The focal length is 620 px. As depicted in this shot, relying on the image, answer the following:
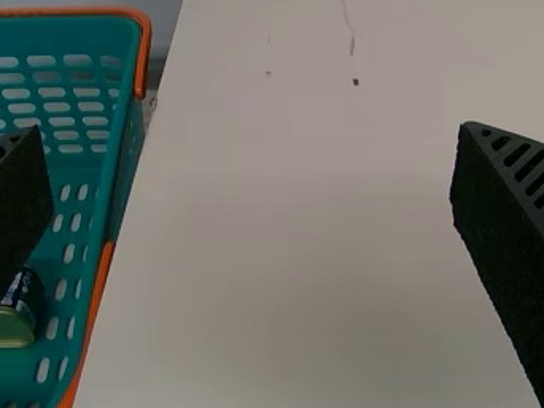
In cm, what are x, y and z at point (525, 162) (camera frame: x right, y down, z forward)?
(4.4, -0.7, 10.5)

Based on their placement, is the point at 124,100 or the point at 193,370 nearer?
the point at 193,370

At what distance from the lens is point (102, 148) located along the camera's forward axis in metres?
0.632

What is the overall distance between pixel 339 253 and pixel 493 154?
224 millimetres

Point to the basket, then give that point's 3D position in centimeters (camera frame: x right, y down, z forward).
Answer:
(108, 34), at (-14.0, -14.6, 52.4)

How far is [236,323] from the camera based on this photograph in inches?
12.24

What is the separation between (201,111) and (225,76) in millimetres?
34

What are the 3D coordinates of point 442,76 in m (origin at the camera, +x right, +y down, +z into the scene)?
(0.113, -0.084, 0.402)

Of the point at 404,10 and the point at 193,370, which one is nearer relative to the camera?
the point at 193,370

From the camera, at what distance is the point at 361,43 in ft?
1.385

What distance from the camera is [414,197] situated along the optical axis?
34.8 centimetres

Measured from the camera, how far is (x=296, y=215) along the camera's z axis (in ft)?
1.131

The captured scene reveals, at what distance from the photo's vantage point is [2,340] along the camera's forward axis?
538 mm

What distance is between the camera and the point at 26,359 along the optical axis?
1.765 feet

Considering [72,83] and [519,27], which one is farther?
[72,83]

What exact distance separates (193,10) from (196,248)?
20.1cm

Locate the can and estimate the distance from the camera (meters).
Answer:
(16,308), 0.510 meters

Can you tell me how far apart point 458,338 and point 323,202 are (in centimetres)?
10.1

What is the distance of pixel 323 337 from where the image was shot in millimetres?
305
